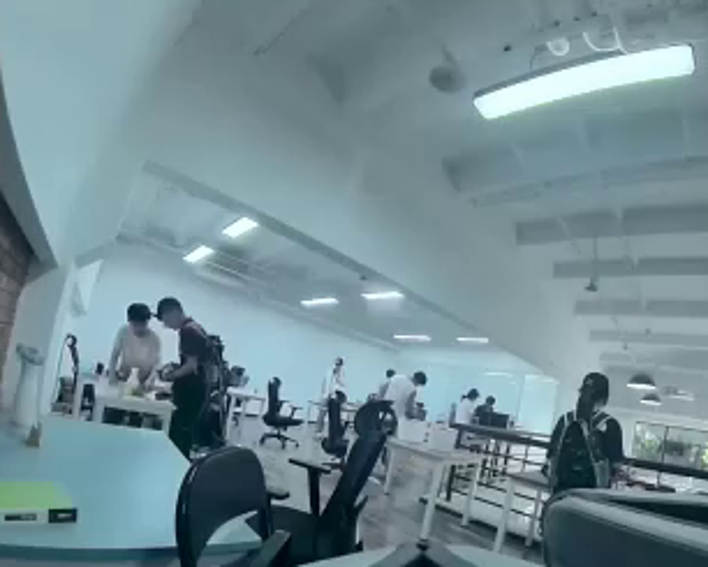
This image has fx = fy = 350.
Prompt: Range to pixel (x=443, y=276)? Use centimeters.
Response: 347 cm

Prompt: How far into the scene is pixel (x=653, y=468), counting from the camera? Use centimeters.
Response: 188 cm

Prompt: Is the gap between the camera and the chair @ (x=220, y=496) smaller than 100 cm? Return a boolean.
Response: true

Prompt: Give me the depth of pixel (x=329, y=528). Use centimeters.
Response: 116 cm

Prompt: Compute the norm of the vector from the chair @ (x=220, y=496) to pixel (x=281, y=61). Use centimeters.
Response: 267 cm

